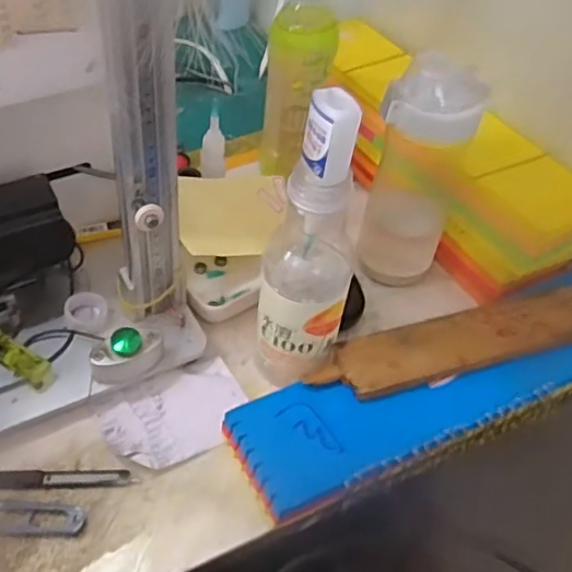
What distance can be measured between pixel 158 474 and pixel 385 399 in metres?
0.167

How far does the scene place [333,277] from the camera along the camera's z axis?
17.46 inches

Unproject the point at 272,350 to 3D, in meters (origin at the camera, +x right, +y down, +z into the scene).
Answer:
(-0.012, 0.046, 0.477)

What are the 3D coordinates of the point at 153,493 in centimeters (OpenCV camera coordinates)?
(-9.2, 14.2, 44.0)

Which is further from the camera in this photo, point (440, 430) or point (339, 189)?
point (440, 430)

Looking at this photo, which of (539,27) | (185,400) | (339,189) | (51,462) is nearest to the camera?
(339,189)

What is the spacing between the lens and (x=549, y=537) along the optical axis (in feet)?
2.394

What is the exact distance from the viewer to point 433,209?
55.8 centimetres

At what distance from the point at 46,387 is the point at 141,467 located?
9.3cm

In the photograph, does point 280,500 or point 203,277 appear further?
point 203,277

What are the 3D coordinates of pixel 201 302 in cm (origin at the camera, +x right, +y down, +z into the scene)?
(-7.2, 1.3, 53.8)

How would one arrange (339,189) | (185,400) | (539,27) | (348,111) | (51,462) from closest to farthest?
1. (348,111)
2. (339,189)
3. (51,462)
4. (185,400)
5. (539,27)

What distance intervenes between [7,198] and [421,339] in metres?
0.322

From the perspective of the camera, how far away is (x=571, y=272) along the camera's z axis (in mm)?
569

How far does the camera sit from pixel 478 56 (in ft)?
1.956

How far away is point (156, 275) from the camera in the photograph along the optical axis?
487 mm

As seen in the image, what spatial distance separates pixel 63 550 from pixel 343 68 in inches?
19.49

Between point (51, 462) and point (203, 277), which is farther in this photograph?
point (203, 277)

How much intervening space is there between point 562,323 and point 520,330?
3.2cm

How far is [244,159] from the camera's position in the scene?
70.7cm

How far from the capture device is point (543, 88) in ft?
1.853

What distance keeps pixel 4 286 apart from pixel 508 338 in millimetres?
396

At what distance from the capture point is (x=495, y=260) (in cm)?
54.7
